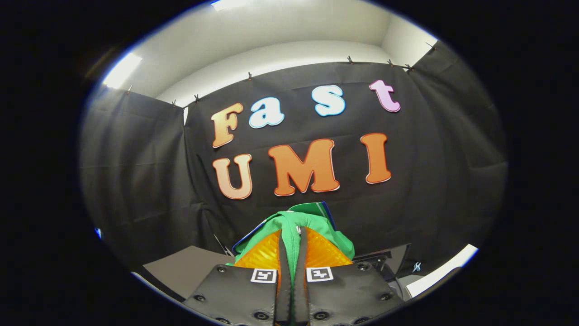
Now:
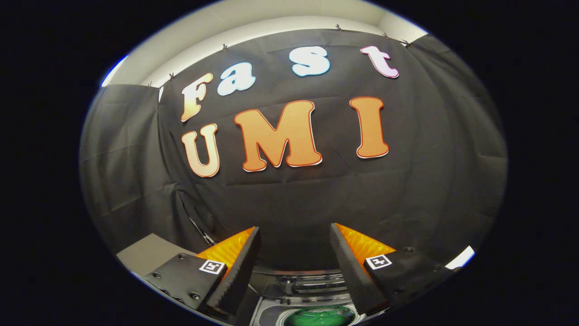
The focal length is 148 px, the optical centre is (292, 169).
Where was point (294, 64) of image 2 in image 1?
[316, 104]
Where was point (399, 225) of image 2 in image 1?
[402, 235]
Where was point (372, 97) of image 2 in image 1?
[378, 132]
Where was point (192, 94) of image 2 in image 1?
[222, 122]
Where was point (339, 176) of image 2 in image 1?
[353, 198]
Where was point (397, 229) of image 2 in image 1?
[401, 239]
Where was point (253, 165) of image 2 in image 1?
[283, 190]
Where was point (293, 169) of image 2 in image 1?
[316, 193]
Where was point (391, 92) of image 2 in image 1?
[394, 125]
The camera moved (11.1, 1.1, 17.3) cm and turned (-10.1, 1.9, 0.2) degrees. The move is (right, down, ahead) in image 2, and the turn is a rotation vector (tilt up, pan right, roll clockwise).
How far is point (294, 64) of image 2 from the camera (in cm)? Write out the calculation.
Same point in image 1: (316, 104)
Lens distortion: too large to triangulate
Depth ≈ 57.0 cm
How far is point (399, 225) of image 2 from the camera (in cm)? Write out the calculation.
Same point in image 1: (402, 235)
Lens distortion: too large to triangulate
Depth ≈ 64.0 cm
